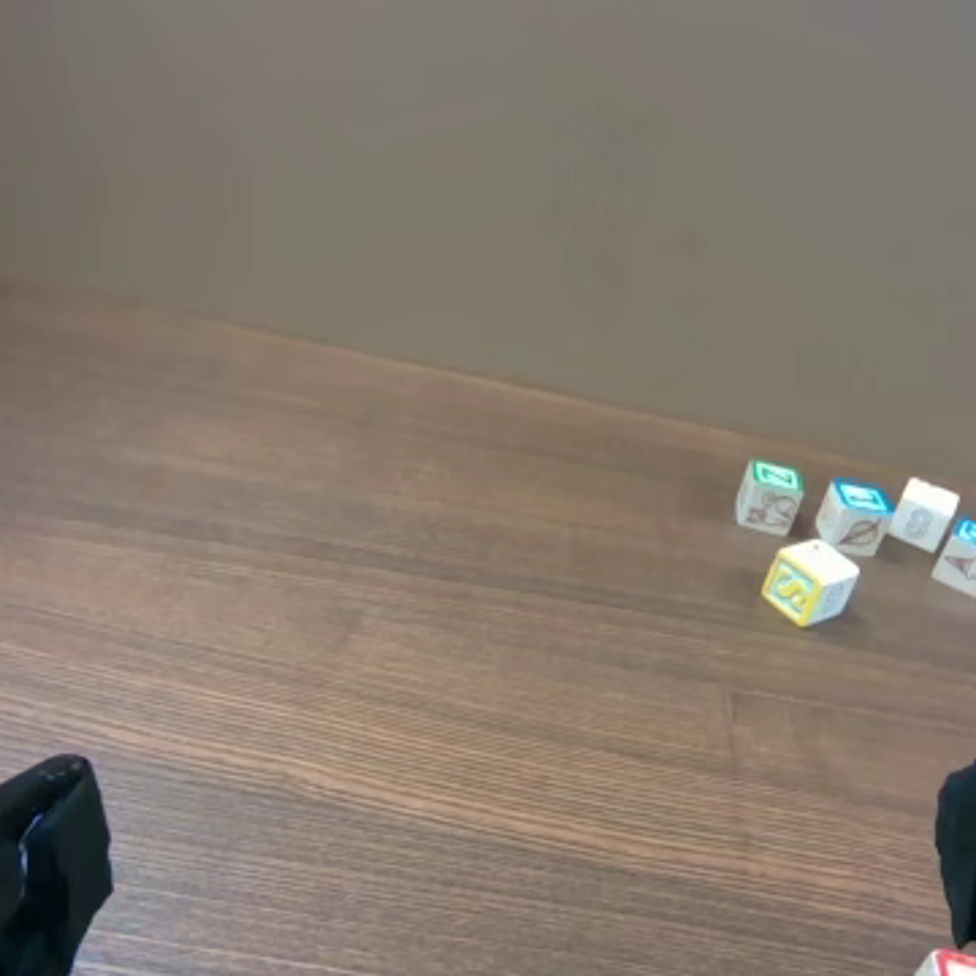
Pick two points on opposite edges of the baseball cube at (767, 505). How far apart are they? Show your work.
True size ≈ 3.9 cm
Edges: (760, 530), (779, 465)
Apparent size = sqrt((779 - 760)^2 + (530 - 465)^2) = 68 px
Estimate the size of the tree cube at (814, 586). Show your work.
True size ≈ 4.1 cm
Edges: (773, 561), (845, 604)
Apparent size = sqrt((845 - 773)^2 + (604 - 561)^2) = 84 px
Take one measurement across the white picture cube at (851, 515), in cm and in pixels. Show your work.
True size ≈ 3.7 cm
Edges: (822, 502), (884, 530)
Apparent size = sqrt((884 - 822)^2 + (530 - 502)^2) = 68 px
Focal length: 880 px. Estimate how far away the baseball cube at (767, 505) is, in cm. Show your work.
Distance from the camera = focal length * true size / apparent size = 880 * 3.9 / 68 = 50.5 cm
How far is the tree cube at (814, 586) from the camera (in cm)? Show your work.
Distance from the camera = focal length * true size / apparent size = 880 * 4.1 / 84 = 43.0 cm
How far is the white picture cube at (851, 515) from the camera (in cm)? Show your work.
Distance from the camera = focal length * true size / apparent size = 880 * 3.7 / 68 = 47.9 cm
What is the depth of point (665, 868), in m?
0.296
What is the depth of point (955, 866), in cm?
9.6
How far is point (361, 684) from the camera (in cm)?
34.3
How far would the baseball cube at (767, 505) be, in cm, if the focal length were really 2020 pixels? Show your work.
Distance from the camera = focal length * true size / apparent size = 2020 * 3.9 / 68 = 115.9 cm
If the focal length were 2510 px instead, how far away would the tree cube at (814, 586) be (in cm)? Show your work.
Distance from the camera = focal length * true size / apparent size = 2510 * 4.1 / 84 = 122.5 cm
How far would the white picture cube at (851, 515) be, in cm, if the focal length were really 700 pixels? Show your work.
Distance from the camera = focal length * true size / apparent size = 700 * 3.7 / 68 = 38.1 cm
